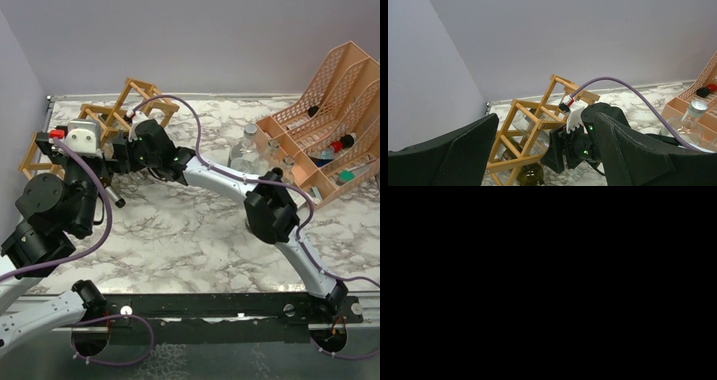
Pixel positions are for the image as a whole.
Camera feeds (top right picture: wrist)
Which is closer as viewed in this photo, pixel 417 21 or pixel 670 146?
pixel 670 146

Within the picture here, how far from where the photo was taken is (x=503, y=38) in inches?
25.32

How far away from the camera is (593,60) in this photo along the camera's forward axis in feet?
2.374

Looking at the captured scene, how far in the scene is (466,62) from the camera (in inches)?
27.61

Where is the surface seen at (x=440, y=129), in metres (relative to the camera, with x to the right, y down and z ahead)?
(-0.352, 0.109, 0.518)

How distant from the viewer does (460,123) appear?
620mm

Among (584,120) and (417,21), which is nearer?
(584,120)

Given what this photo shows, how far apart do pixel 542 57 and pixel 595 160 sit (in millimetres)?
485

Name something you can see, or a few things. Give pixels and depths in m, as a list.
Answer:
- rack [537, 129]: 0.402 m

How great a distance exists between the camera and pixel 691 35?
66.6 cm

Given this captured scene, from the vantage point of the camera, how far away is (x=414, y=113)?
432 mm

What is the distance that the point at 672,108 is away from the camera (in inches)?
22.72

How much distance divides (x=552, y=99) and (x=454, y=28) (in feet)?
1.596

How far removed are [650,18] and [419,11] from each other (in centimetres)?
77.0

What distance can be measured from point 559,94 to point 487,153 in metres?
0.713

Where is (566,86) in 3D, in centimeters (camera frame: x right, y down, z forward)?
(3.7, -2.7, 50.9)

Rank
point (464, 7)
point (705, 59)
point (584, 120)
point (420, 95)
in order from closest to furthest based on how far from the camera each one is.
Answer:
point (584, 120)
point (420, 95)
point (464, 7)
point (705, 59)

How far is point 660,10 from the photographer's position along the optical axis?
23.57 inches
